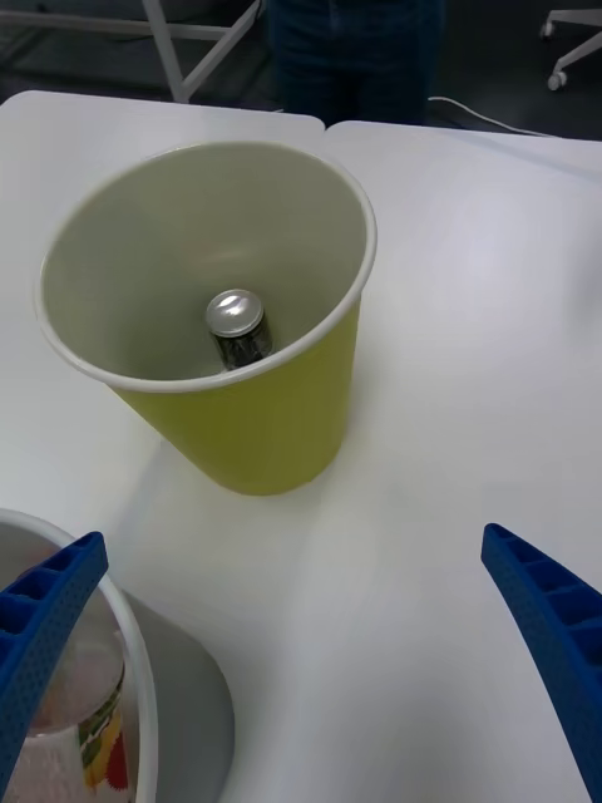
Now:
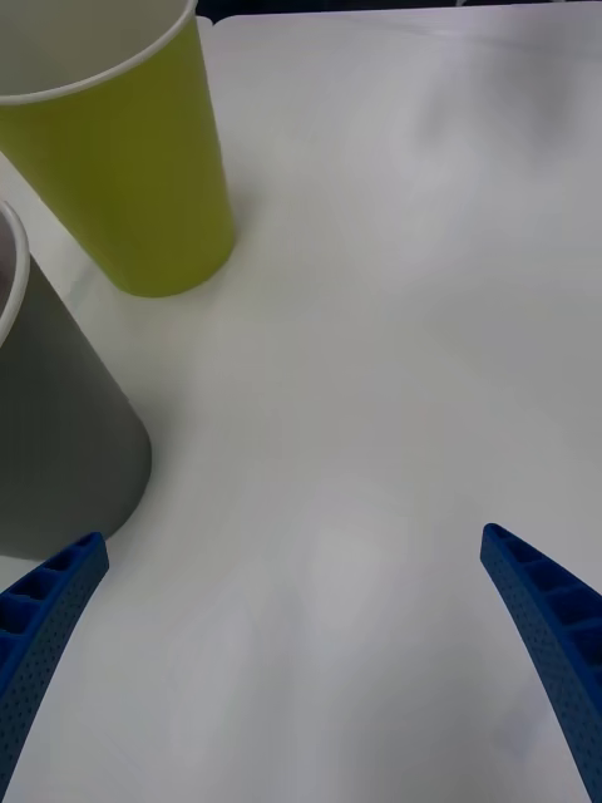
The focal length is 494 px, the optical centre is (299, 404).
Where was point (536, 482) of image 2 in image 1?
out of view
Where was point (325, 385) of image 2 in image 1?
[453, 668]
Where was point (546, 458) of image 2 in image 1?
out of view
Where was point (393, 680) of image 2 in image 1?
out of view
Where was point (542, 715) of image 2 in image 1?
out of view
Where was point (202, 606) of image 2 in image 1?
out of view
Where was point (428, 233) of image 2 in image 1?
[582, 461]
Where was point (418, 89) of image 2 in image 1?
[566, 249]
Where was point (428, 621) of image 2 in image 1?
out of view
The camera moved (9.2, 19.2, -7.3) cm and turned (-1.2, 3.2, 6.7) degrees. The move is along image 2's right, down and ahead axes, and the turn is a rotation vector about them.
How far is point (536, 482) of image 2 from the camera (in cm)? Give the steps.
Match in image 1: out of view, so can't triangulate
Estimated depth ≈ 38.4 cm
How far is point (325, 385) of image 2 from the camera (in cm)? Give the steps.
Match in image 1: (453, 668)
Lens distortion: small
Corrected for the turn = (453, 668) rotated by (1.2, -3.2, -6.7) degrees = (450, 633)
Disparity in y = 633 − 385 = 248 px
Pixels from centre = 633 − 404 = 229 px
Depth = (focal length × move down − pixels from centre × move ahead) ÷ disparity = (494 × 19.2 − 229 × (-7.3)) ÷ 248 = (9484.8 − (-1671.7)) ÷ 248 = 11156.5 ÷ 248 = 45.0 cm
